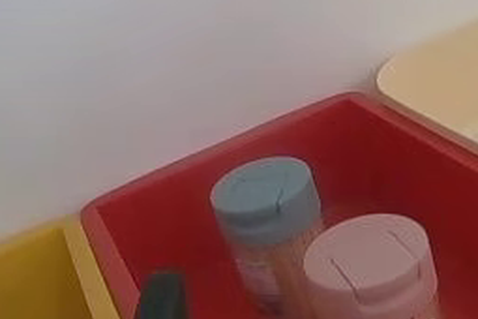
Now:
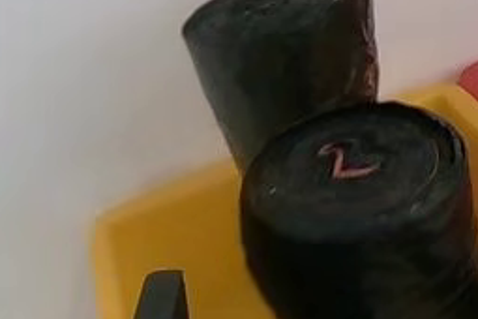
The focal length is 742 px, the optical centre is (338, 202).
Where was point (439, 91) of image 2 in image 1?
[68, 221]
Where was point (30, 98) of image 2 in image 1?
out of view
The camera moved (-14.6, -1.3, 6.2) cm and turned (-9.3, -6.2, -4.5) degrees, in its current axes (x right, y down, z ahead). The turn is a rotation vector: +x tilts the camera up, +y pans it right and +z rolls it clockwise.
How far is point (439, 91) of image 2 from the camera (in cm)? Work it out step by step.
Same point in image 1: (68, 221)
Lens distortion: small
Without the rotation = (68, 221) rotated by (9.3, 6.2, 4.5) degrees = (157, 83)
Parallax in x = 157 − 439 = -282 px
Pixels from centre = 157 − 338 = -181 px
Depth = (focal length × move right − pixels from centre × move ahead) ÷ parallax = (742 × (-14.6) − (-181) × 6.2) ÷ (-282) = (-10833.2 − (-1122.2)) ÷ (-282) = -9711 ÷ (-282) = 34.4 cm
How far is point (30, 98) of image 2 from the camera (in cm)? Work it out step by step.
Same point in image 1: out of view, so can't triangulate
Depth by eye ≈ 31.5 cm
